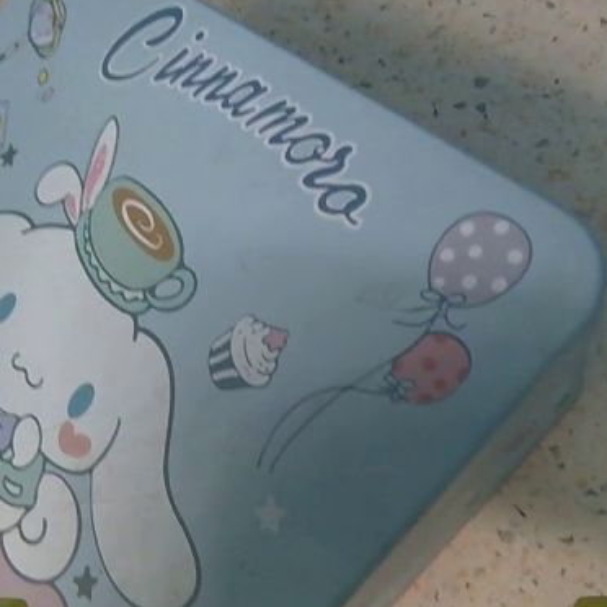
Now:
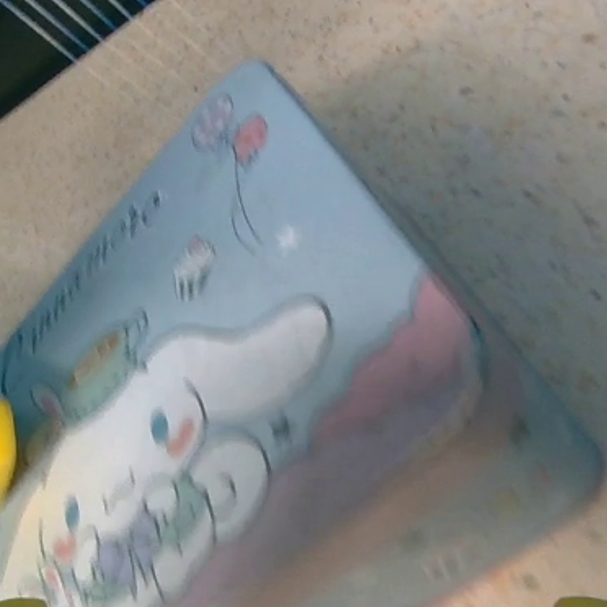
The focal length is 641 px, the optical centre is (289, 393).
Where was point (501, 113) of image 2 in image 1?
out of view
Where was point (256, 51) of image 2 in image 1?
out of view
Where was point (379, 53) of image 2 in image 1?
out of view
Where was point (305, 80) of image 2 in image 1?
out of view
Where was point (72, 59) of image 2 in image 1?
out of view
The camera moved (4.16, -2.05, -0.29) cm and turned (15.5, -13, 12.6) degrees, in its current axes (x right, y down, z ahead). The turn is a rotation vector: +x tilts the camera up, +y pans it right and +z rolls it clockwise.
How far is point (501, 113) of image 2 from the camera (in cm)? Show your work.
In image 1: out of view, so can't triangulate
Estimated depth ≈ 20.4 cm
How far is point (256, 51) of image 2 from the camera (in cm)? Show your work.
In image 1: out of view, so can't triangulate
Estimated depth ≈ 31.5 cm
